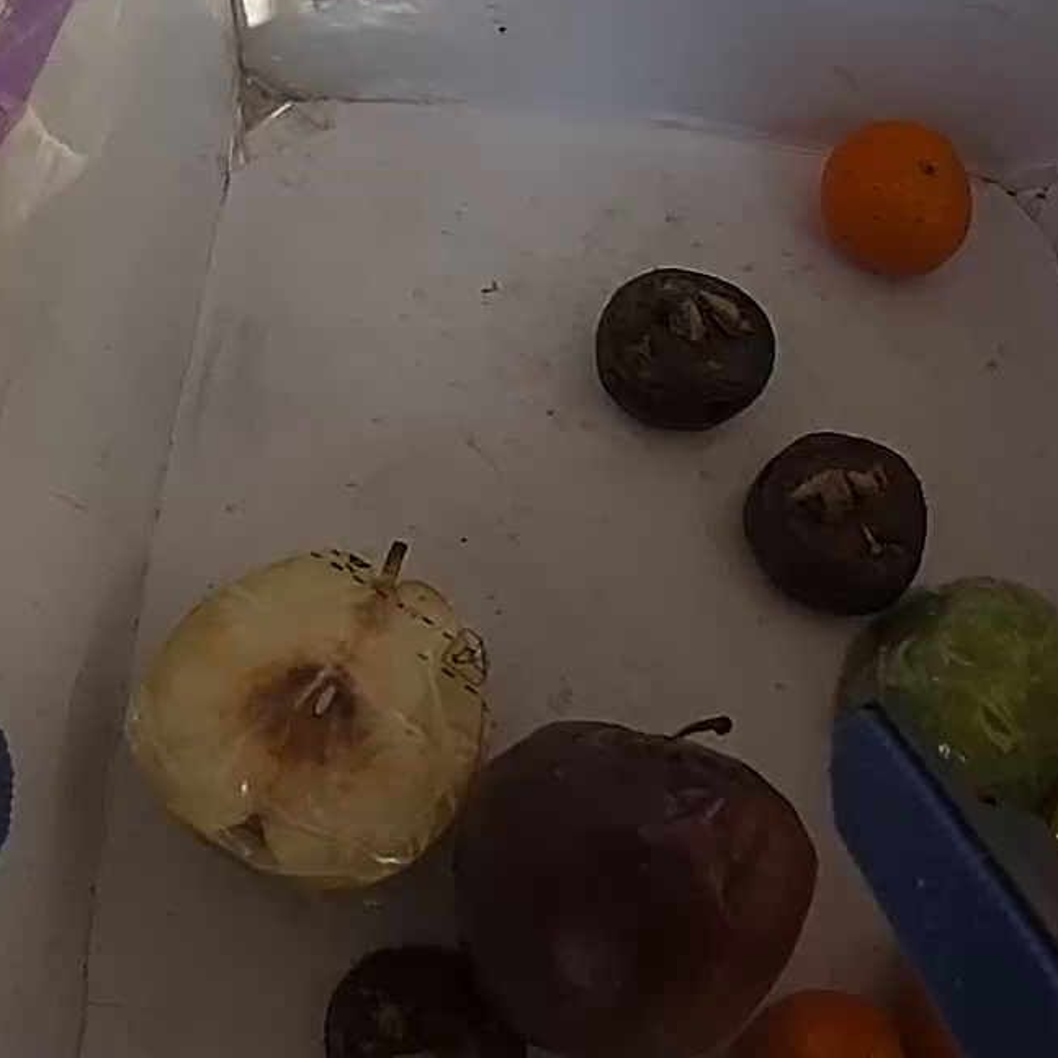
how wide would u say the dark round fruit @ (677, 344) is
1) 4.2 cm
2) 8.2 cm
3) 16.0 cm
1) 4.2 cm
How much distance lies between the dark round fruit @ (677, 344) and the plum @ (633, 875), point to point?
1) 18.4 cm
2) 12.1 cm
2) 12.1 cm
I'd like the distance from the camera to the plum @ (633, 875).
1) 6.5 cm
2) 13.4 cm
2) 13.4 cm
